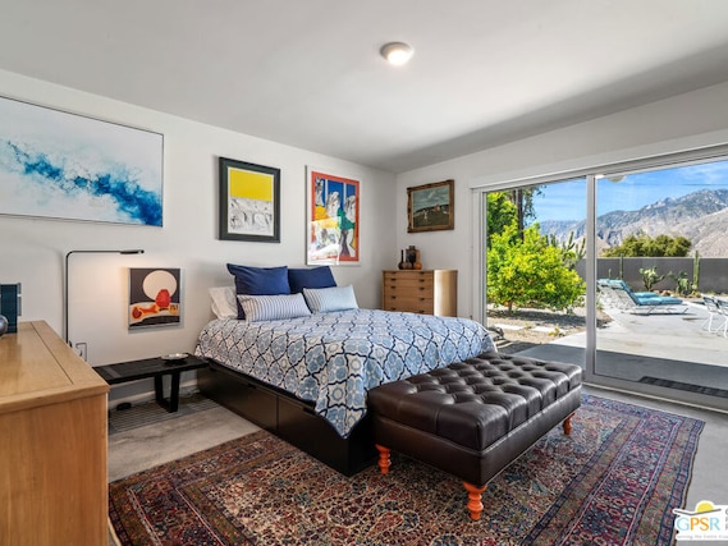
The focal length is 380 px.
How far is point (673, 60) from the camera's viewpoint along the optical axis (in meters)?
2.44

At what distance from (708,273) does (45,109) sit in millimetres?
5339

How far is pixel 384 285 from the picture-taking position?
512cm

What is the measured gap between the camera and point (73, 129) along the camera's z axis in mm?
2996

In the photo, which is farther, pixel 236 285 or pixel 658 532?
pixel 236 285

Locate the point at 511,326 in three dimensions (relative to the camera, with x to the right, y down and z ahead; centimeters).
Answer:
(175, 64, 439)

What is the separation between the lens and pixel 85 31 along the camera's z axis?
2.29 m

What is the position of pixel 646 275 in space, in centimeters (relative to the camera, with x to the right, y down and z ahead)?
(261, 2, 336)

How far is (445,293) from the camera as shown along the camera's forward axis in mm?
4605

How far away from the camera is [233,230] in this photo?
12.7 feet

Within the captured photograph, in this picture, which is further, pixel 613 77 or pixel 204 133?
pixel 204 133

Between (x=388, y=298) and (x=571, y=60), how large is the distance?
3.32 meters

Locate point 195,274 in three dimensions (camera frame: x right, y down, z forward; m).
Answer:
(-1.59, 0.01, 3.66)

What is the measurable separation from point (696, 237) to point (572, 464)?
2364mm

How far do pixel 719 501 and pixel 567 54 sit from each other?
8.62 ft

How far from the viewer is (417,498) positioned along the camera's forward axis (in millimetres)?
1851

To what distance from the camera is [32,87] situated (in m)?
2.85

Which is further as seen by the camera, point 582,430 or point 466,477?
point 582,430

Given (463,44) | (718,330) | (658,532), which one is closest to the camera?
(658,532)

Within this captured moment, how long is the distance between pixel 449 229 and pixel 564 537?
367cm

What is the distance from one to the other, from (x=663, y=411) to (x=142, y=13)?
4.41 metres

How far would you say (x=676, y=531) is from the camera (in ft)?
5.15

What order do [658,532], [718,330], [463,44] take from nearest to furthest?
[658,532] < [463,44] < [718,330]
